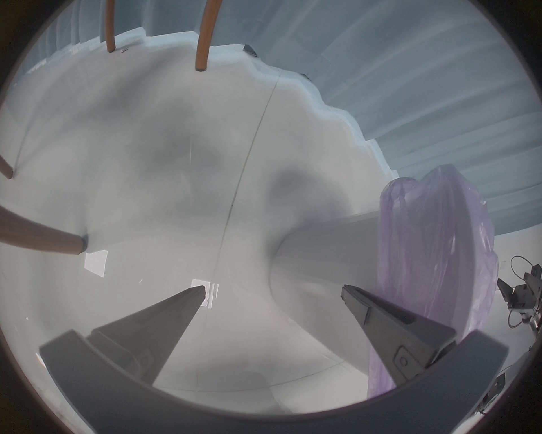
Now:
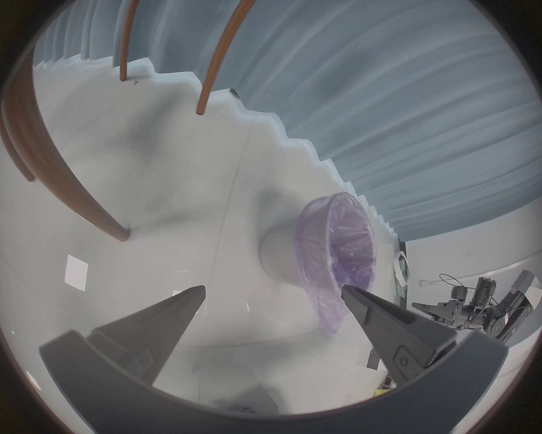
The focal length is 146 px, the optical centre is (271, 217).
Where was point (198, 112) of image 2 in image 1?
[198, 68]
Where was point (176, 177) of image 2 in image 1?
[151, 151]
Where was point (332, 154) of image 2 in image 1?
[382, 131]
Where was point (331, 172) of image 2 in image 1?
[375, 156]
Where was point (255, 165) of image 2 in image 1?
[279, 135]
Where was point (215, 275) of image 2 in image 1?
[209, 310]
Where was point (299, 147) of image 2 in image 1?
[337, 121]
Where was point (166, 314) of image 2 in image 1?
on the gripper
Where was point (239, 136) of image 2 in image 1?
[256, 96]
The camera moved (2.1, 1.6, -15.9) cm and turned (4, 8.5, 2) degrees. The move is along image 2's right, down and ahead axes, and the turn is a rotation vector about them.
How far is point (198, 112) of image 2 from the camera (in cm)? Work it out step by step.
Match in image 1: (198, 68)
Lens distortion: too large to triangulate
Depth by eye: about 36.9 cm
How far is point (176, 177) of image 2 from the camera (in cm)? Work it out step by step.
Match in image 1: (151, 151)
Lens distortion: too large to triangulate
Depth by eye: about 30.6 cm
